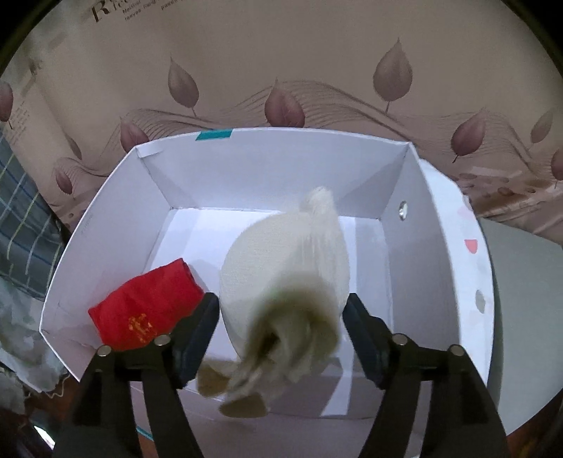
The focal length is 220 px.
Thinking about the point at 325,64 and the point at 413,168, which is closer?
the point at 413,168

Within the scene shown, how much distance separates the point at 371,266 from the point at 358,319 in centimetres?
14.2

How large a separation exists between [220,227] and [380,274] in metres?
0.19

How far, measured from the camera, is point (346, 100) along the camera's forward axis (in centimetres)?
24.2

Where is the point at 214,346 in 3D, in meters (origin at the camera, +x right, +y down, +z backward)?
(-0.065, 0.104, -0.187)

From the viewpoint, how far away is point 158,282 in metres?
0.18

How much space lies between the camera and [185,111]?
28.5cm

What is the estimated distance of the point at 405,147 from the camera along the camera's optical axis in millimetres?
157

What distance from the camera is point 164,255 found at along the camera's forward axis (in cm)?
24.6

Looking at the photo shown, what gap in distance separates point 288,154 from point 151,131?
303 millimetres

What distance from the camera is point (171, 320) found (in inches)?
6.71

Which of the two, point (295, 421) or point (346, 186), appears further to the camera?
point (346, 186)

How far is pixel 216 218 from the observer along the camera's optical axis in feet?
0.88

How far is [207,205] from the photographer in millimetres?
273

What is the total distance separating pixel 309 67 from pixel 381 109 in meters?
0.12

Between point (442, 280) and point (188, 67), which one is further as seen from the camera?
point (188, 67)

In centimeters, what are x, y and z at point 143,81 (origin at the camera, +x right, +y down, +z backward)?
(-21.7, -24.9, -22.1)

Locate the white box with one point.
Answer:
(415,247)
